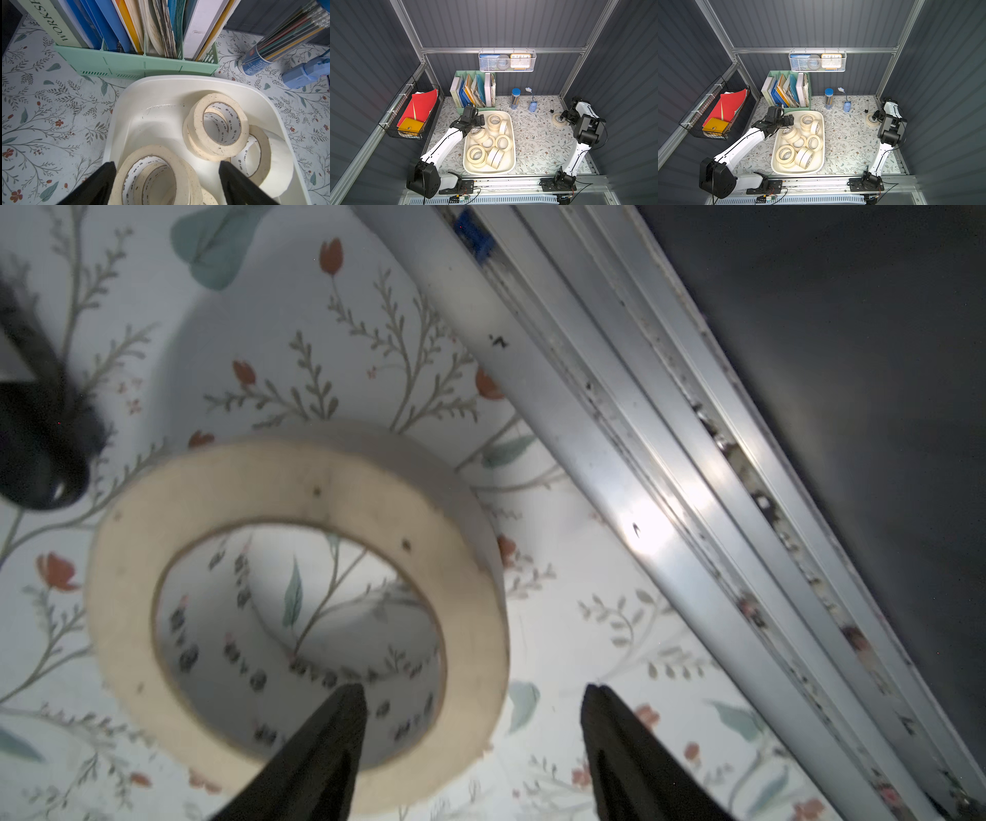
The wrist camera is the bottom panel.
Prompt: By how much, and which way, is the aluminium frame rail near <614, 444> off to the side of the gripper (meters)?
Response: Right: 0.053 meters

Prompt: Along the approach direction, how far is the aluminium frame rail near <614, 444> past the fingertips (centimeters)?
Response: Approximately 7.0 centimeters

